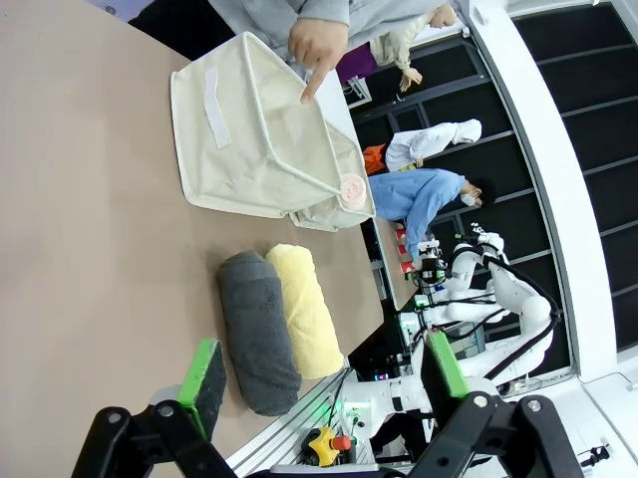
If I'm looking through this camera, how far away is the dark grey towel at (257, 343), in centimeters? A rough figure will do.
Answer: 42
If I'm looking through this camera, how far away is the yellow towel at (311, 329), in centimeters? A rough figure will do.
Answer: 55
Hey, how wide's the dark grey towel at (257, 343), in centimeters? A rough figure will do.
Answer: 8
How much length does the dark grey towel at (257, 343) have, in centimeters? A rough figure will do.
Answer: 21
